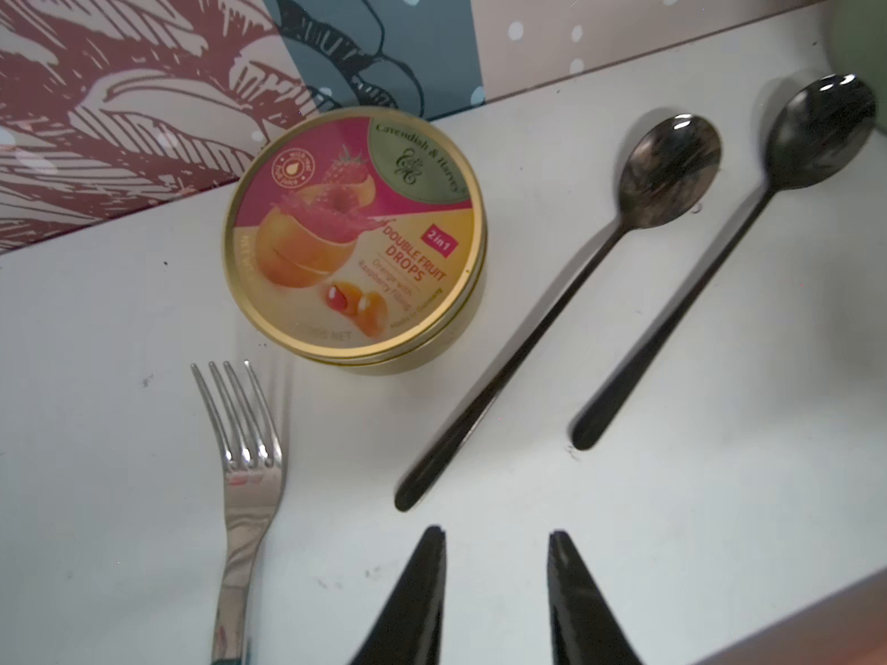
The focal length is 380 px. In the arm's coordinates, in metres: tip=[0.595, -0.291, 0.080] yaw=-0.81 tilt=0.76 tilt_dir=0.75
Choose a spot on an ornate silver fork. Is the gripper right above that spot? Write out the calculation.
Ornate silver fork: at (252, 458)
Where the gripper would land: (499, 508)
Error right in the image ~ -0.104 m
Error up in the image ~ 0.019 m
Image right, in the arm's axes = (cos(yaw), sin(yaw)) = (cos(-0.81), sin(-0.81)) = (0.689, -0.724)
Image up, in the arm's axes = (-sin(yaw), cos(yaw)) = (0.724, 0.689)
Move = error right * image right + error up * image up = -0.104 * (0.689, -0.724) + 0.019 * (0.724, 0.689) = (-0.058, 0.088) m
Goal = tip + move = (0.595, -0.291) + (-0.058, 0.088) = (0.537, -0.203) m
Distance to move = sqrt((-0.058)**2 + 0.088**2) = 0.105 m
Lined up (within 0.02 m)? 0.105 >= 0.02, so no
